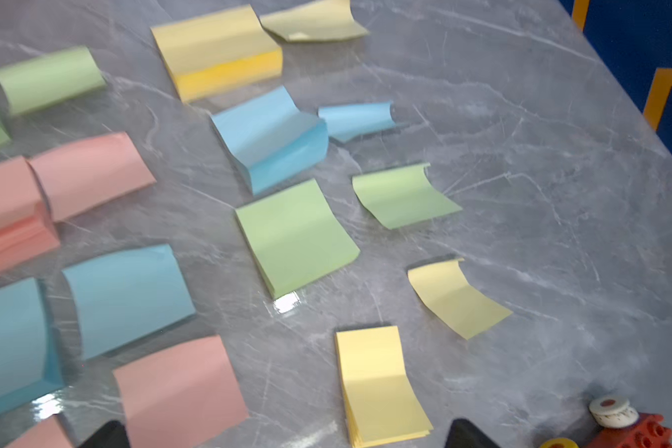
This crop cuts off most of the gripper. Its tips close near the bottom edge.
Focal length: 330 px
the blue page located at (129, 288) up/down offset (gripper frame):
down: 1.9in
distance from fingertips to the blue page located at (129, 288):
7.7in
